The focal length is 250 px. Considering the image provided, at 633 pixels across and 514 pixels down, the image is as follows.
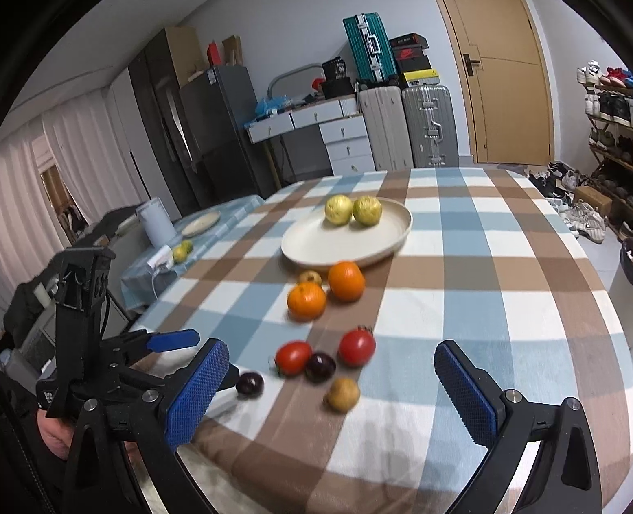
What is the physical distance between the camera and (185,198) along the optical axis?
2751 mm

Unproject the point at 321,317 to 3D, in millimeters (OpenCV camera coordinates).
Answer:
(5, 65, 263)

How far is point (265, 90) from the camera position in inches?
83.26

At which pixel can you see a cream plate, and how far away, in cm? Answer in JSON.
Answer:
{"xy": [344, 240], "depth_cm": 38.1}

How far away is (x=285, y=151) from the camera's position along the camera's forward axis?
2423mm

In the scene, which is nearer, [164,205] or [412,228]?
[412,228]

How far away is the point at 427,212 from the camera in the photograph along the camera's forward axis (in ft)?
1.295

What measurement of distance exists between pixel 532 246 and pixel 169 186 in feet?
11.206

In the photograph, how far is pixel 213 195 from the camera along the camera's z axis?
8.527 feet

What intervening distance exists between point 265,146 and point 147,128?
1663 mm

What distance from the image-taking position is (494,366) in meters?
0.153

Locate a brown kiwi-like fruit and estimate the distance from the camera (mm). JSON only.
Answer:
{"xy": [342, 394], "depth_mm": 159}

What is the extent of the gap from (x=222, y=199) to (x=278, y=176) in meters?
0.657

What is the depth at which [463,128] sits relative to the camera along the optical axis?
5.965 ft

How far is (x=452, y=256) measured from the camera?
0.284m

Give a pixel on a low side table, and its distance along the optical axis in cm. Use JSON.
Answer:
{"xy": [222, 225], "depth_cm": 96.3}

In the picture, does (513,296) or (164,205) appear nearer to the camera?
(513,296)

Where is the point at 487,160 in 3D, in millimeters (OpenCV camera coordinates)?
(1648, -987, 1899)

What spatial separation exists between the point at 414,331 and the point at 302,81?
2477 mm

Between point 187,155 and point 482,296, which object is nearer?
point 482,296
